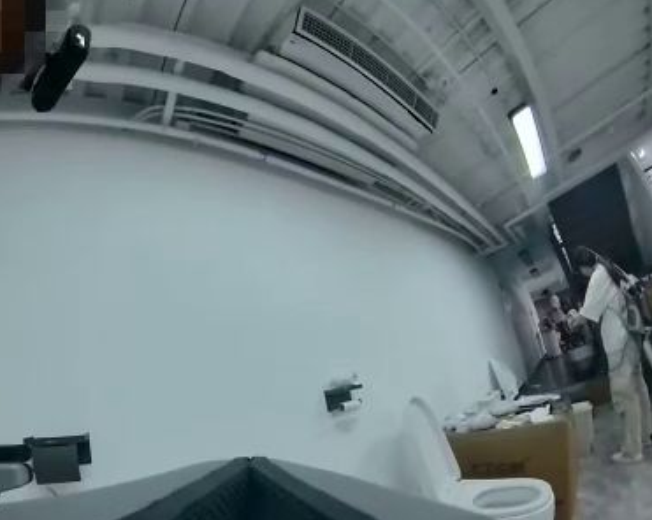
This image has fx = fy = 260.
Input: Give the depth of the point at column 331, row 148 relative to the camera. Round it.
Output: 6 ft
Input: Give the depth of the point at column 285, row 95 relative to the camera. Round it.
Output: 5 ft
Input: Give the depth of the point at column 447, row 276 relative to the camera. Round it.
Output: 10 ft
